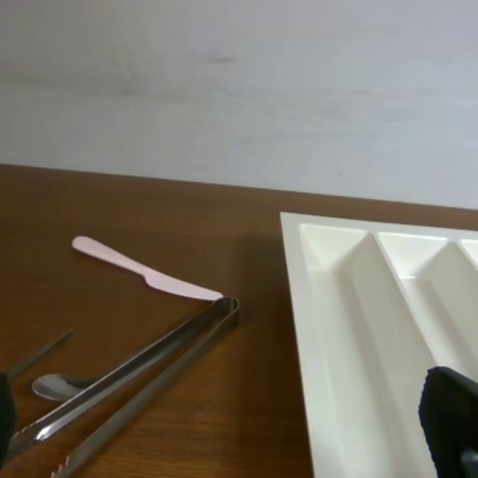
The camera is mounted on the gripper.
What horizontal-and-vertical displacement aligns the gripper with the metal utensil handle at column 88, row 449 in centimetres? Reply in plain English.
=> Move 7.8 centimetres left and 15.1 centimetres down to align with the metal utensil handle at column 88, row 449.
How far forward must the end effector still travel before its fingertips draw even with the metal utensil handle at column 88, row 449 in centimetres? Reply in plain English.
=> It's 10.3 centimetres.
